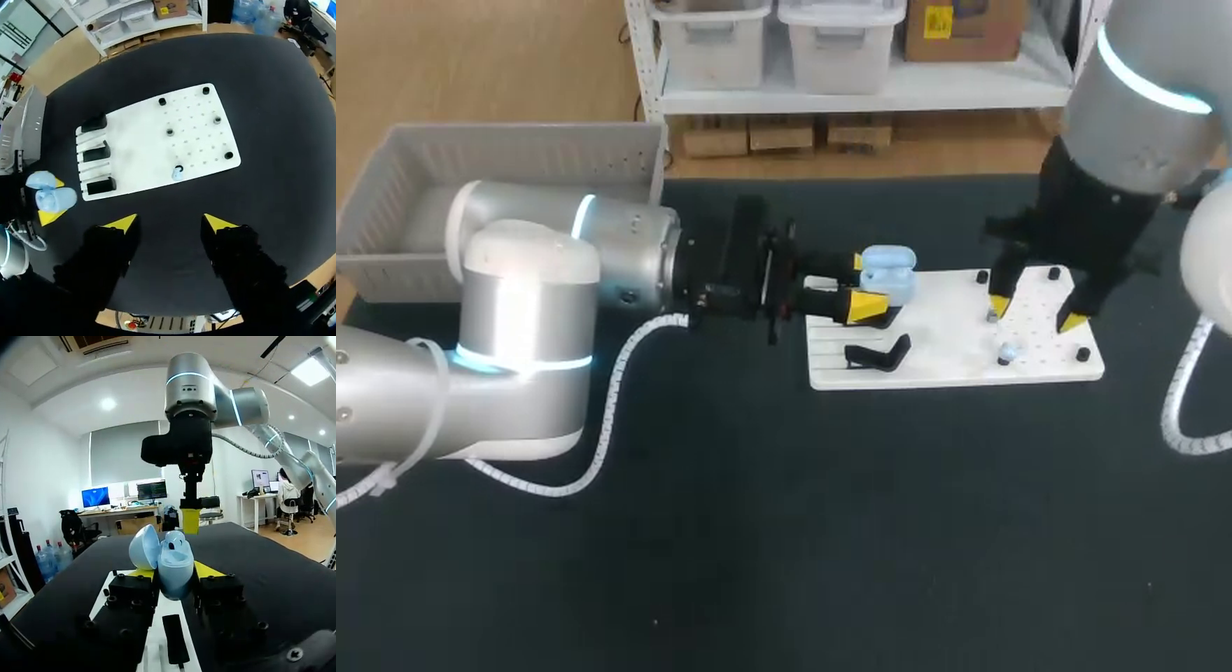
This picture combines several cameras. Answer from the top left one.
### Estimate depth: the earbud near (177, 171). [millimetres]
219

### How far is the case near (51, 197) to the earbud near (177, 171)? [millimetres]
169

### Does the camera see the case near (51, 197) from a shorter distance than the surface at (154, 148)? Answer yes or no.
yes

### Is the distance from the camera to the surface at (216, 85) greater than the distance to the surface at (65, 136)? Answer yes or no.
no

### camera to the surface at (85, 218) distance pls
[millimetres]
262

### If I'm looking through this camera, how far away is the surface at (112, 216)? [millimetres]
251

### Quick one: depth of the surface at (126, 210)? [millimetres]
247

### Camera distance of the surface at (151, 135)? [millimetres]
243

